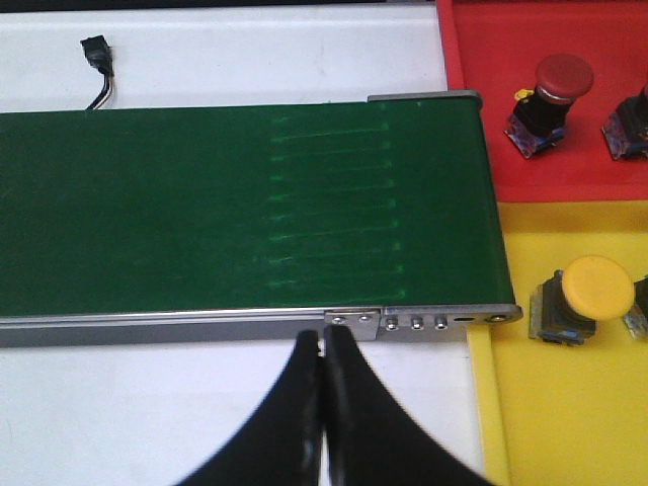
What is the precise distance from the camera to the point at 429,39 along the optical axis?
1.528ft

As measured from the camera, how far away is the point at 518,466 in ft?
1.014

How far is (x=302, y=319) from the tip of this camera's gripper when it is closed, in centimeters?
17.9

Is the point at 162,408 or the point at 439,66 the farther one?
the point at 439,66

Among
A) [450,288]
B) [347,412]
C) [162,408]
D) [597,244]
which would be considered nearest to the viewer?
[347,412]

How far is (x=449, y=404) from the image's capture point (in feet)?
1.076

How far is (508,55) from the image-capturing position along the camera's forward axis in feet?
1.483

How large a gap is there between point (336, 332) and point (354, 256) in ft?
0.624

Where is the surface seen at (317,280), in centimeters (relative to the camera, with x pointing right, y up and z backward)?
(-0.2, -3.0, -29.5)

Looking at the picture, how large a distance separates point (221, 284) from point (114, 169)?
0.111 m

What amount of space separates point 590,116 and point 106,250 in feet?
1.271

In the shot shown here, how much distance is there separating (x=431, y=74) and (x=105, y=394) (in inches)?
14.40

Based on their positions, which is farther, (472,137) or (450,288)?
(472,137)

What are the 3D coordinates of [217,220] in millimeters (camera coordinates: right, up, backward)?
(-65, 7, -314)

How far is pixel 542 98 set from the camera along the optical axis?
13.98 inches

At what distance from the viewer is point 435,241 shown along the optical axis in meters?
0.304

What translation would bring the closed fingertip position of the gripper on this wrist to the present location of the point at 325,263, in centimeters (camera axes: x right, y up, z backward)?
(0.0, 1.2, -18.3)

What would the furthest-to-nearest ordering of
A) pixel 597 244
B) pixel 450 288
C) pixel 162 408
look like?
pixel 597 244 > pixel 162 408 > pixel 450 288

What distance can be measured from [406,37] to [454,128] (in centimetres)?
17.1

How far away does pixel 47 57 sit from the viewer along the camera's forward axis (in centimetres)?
47.2

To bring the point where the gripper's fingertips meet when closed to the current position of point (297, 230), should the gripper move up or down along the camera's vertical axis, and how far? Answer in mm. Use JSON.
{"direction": "up", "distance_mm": 32}

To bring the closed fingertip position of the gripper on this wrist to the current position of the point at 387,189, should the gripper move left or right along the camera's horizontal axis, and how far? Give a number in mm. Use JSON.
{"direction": "right", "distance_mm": 40}

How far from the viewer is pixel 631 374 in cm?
33.0

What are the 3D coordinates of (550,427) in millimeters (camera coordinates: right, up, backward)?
(145, -124, -318)

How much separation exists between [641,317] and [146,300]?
0.313 m

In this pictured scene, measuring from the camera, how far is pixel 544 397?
32.6 centimetres

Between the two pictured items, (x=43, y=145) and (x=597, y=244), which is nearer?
(x=43, y=145)
